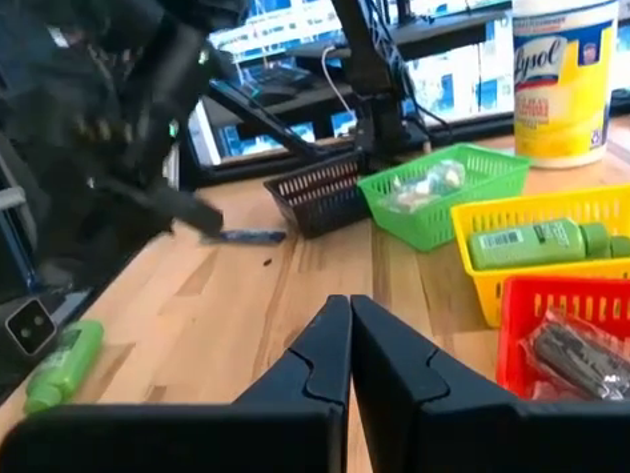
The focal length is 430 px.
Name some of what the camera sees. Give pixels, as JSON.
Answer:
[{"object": "black basket", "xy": [322, 193]}]

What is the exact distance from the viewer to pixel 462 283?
0.384m

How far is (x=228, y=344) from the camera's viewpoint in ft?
1.238

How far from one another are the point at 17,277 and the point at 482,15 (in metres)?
2.729

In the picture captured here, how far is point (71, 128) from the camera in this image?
0.259m

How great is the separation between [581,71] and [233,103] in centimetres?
50.5

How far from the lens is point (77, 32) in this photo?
0.271 meters

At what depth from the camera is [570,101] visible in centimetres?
50.5

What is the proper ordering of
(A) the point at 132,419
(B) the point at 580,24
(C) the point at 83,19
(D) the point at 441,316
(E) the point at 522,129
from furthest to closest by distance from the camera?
(E) the point at 522,129 > (B) the point at 580,24 > (D) the point at 441,316 > (C) the point at 83,19 > (A) the point at 132,419

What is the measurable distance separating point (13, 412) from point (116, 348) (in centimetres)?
9.0

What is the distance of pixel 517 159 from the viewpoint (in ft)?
1.497

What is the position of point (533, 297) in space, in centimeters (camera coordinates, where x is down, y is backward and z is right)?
(3.8, -27.1, 13.7)

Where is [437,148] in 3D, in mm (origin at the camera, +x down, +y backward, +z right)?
(-147, -727, 205)

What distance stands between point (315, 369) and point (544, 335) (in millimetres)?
244

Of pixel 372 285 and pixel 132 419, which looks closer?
pixel 132 419

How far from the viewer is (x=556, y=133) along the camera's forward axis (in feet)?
1.728

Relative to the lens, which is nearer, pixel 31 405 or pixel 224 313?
pixel 31 405

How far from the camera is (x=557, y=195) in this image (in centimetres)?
36.2
